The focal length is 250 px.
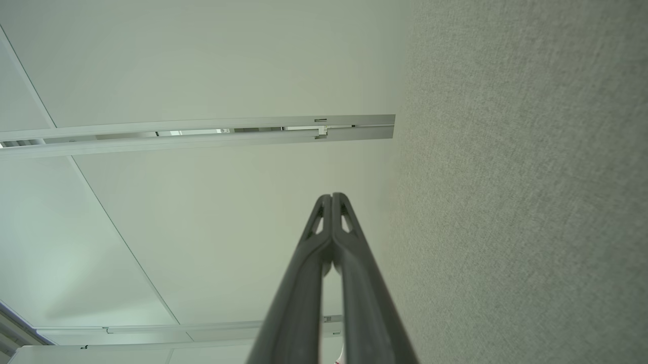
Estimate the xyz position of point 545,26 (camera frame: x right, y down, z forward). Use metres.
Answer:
(0.126, -0.088, 0.134)

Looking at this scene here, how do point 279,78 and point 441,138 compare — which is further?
point 279,78

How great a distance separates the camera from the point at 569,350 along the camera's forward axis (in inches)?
5.10

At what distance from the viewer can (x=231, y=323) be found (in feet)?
4.058

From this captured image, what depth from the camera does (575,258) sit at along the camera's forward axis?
4.93 inches

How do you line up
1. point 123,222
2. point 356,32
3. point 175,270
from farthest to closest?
1. point 175,270
2. point 123,222
3. point 356,32

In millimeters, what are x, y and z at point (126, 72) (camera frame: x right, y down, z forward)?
(-506, -282, 626)

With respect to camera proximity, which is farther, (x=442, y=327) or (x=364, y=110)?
(x=364, y=110)

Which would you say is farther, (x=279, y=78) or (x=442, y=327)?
(x=279, y=78)

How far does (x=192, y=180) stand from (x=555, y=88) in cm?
86.8

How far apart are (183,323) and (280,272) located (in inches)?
25.43

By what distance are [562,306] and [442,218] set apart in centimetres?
12.3

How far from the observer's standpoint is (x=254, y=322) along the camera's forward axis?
1.237 m

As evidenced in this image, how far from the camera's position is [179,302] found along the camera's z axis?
44.69 inches

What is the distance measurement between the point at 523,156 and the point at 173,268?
1192mm

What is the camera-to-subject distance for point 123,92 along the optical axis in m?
0.652

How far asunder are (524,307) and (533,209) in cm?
6.6

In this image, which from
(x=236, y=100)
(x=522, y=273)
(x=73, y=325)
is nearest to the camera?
(x=522, y=273)

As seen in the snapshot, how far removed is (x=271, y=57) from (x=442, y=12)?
1.573ft

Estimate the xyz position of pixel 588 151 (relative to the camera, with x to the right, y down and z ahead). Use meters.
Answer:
(0.130, -0.015, 0.117)

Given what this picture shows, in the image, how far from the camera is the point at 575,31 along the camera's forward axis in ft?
0.387

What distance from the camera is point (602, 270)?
0.113 meters

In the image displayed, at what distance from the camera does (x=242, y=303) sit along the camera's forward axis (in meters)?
1.155
